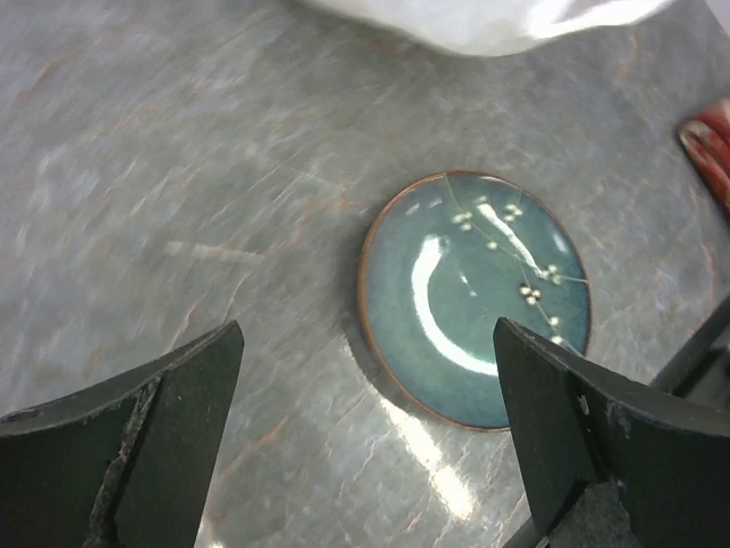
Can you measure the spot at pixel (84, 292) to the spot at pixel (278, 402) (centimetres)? 14.9 centimetres
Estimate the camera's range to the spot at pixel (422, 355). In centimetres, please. 34.2 centimetres
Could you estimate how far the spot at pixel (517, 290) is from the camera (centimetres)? 39.1 centimetres
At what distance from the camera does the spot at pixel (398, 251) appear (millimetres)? 357 millimetres
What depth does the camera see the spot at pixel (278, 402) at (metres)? 0.318 metres
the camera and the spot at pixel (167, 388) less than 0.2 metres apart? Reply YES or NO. YES
